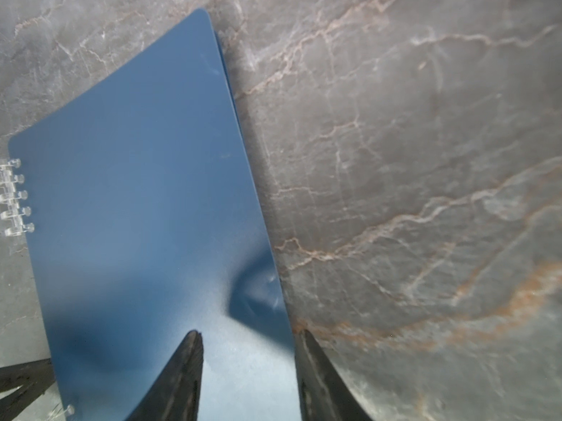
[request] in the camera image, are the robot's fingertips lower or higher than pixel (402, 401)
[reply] The robot's fingertips are higher in the camera image.
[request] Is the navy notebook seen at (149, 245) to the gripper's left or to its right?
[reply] Left, judging by the image.
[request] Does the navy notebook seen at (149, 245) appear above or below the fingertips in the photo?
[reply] In the photo, the navy notebook seen at (149, 245) is above the fingertips.
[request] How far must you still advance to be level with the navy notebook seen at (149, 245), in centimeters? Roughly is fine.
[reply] 4 cm from the fingertips.
